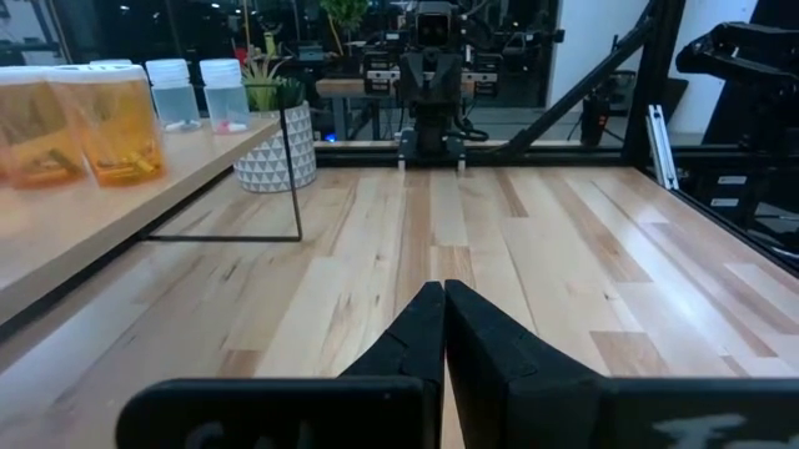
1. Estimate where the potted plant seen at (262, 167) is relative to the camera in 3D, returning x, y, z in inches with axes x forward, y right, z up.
(24.4, -8.5, 3.7)
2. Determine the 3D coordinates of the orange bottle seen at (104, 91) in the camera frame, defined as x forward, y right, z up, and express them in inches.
(8.6, -6.5, 3.0)
